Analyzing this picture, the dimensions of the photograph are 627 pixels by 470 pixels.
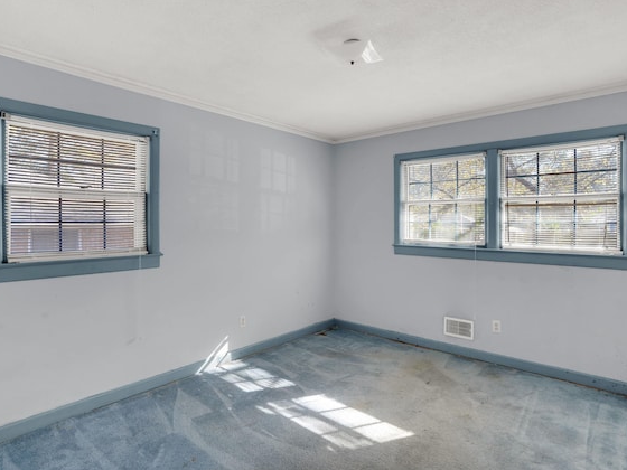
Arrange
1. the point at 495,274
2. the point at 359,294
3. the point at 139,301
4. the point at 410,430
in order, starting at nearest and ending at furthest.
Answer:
the point at 410,430
the point at 139,301
the point at 495,274
the point at 359,294

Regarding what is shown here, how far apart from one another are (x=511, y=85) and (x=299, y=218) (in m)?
2.58

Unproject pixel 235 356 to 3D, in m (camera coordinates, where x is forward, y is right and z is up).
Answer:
(3.86, -0.82, -1.27)

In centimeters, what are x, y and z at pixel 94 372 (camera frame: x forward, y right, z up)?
(283, -169, -106)

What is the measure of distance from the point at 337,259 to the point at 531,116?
275cm

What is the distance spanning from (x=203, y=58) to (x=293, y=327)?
3.14 m

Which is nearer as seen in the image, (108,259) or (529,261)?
(108,259)

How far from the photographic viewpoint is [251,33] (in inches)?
87.1

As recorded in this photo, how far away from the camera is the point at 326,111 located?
378cm

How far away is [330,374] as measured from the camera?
11.6 ft

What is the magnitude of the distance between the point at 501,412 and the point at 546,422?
294 millimetres

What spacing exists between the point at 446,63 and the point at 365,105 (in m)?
1.04

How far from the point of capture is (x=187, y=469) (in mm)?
2180

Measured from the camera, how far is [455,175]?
409cm

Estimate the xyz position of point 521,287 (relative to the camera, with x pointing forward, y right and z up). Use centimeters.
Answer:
(363, 202, -51)

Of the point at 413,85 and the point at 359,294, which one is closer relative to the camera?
the point at 413,85

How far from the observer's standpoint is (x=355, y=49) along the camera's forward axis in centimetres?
232

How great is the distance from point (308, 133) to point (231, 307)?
232 centimetres

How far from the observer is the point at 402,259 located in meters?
4.44

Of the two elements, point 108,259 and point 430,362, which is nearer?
point 108,259

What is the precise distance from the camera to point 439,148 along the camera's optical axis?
413 centimetres

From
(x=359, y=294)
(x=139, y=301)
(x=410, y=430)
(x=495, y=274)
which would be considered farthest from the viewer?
(x=359, y=294)

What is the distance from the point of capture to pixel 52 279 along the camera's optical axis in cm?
263
